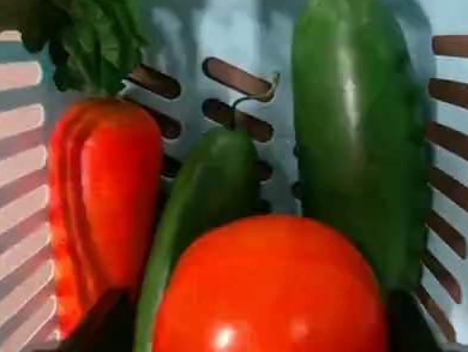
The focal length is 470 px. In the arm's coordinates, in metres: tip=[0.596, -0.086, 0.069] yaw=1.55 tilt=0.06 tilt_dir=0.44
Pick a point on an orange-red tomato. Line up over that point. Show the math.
Orange-red tomato: at (270, 328)
Spot straight below the gripper: (261, 295)
Offset right in the picture ≈ 0.004 m
Offset up in the picture ≈ 0.012 m, ignoring height (the point only appears below the landing spot because of the viewpoint)
Picture right, in the arm's axes = (cos(yaw), sin(yaw)) = (cos(1.55), sin(1.55)) = (0.021, 1.000)
Picture up, in the arm's axes = (-sin(yaw), cos(yaw)) = (-1.000, 0.021)
Move = offset right × picture right + offset up × picture up = 0.004 × (0.021, 1.000) + 0.012 × (-1.000, 0.021) = (-0.012, 0.004) m
New position = tip + move = (0.596, -0.086) + (-0.012, 0.004) = (0.584, -0.082) m
Length of the move = √((-0.012)² + 0.004²) = 0.013 m
Already lined up (within 0.02 m)? 0.013 < 0.02, so yes
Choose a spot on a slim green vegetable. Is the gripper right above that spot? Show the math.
Slim green vegetable: at (215, 191)
Spot straight below the gripper: (261, 295)
Offset right in the picture ≈ -0.018 m
Offset up in the picture ≈ 0.029 m
Picture right, in the arm's axes = (cos(yaw), sin(yaw)) = (cos(1.55), sin(1.55)) = (0.021, 1.000)
Picture up, in the arm's axes = (-sin(yaw), cos(yaw)) = (-1.000, 0.021)
Move = offset right × picture right + offset up × picture up = -0.018 × (0.021, 1.000) + 0.029 × (-1.000, 0.021) = (-0.029, -0.017) m
New position = tip + move = (0.596, -0.086) + (-0.029, -0.017) = (0.567, -0.103) m
Length of the move = √((-0.029)² + (-0.017)²) = 0.034 m
Lined up (within 0.02 m)? 0.034 ≥ 0.02, so no
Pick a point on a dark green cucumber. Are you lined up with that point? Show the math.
Dark green cucumber: at (359, 101)
Spot straight below the gripper: (261, 295)
Offset right in the picture ≈ 0.037 m
Offset up in the picture ≈ 0.063 m
Picture right, in the arm's axes = (cos(yaw), sin(yaw)) = (cos(1.55), sin(1.55)) = (0.021, 1.000)
Picture up, in the arm's axes = (-sin(yaw), cos(yaw)) = (-1.000, 0.021)
Move = offset right × picture right + offset up × picture up = 0.037 × (0.021, 1.000) + 0.063 × (-1.000, 0.021) = (-0.062, 0.038) m
New position = tip + move = (0.596, -0.086) + (-0.062, 0.038) = (0.534, -0.048) m
Length of the move = √((-0.062)² + 0.038²) = 0.073 m
Lined up (within 0.02 m)? 0.073 ≥ 0.02, so no
